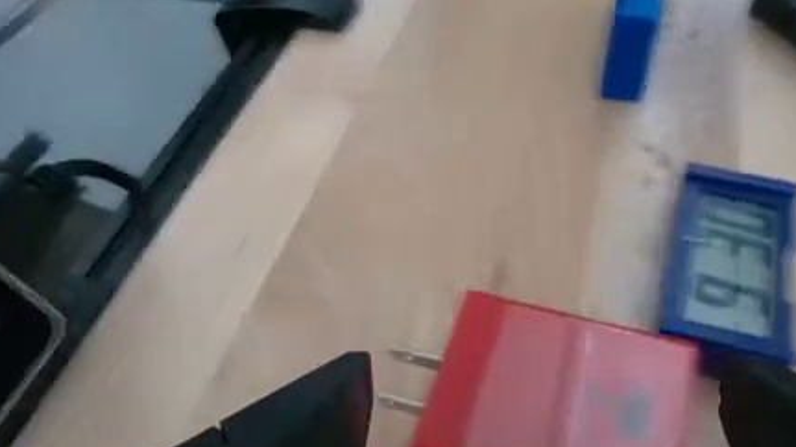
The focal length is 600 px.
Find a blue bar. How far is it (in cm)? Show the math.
Position in the image: (634, 15)
Edge pixels: (616, 15), (659, 23)
Size in pixels = √((659 - 616)² + (23 - 15)²) = 44 px
True size ≈ 1.5 cm
Distance from the camera = focal length · true size / size in pixels = 600 · 1.5 / 44 = 20.5 cm
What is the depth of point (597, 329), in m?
0.14
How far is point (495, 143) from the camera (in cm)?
21.3
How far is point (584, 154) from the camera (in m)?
0.21
